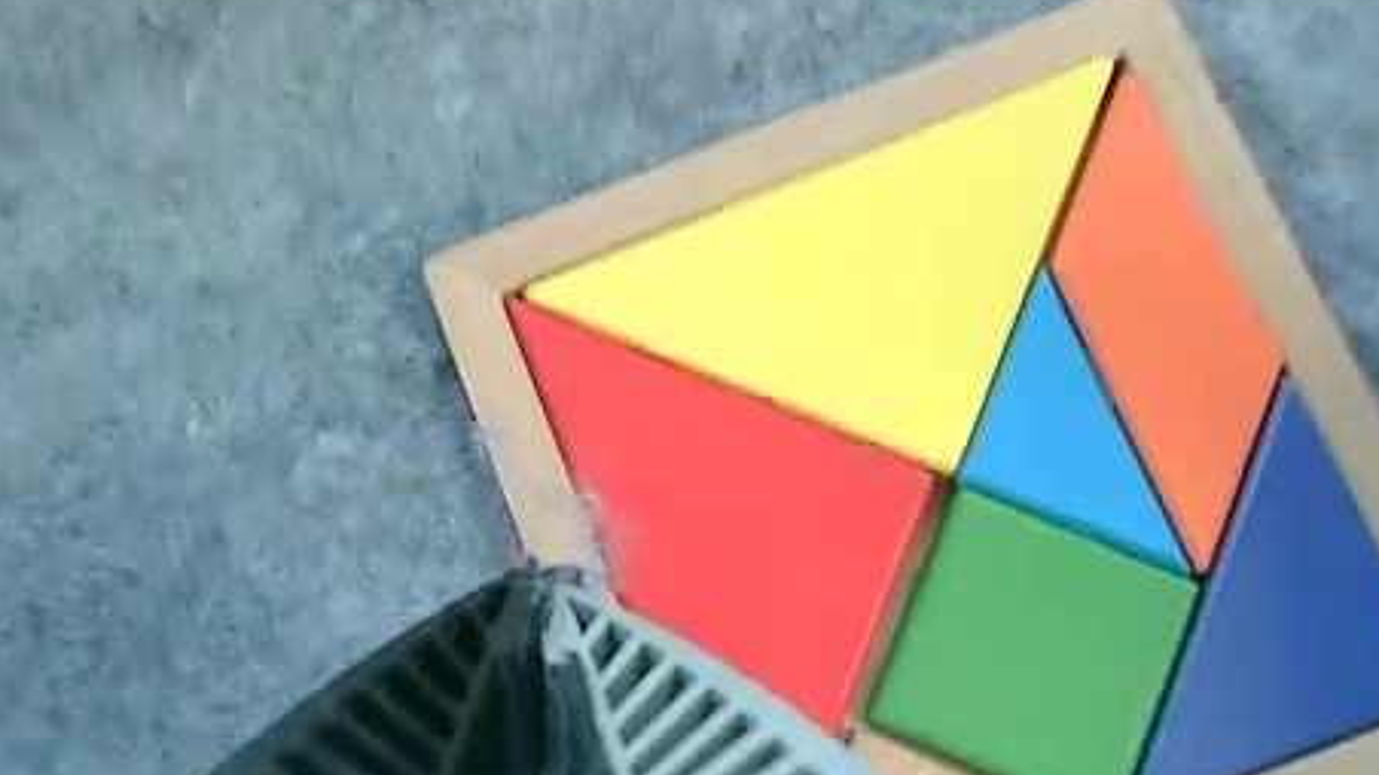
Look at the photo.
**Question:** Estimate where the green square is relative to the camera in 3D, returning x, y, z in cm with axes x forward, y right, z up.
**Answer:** 19.0, 5.7, -3.3

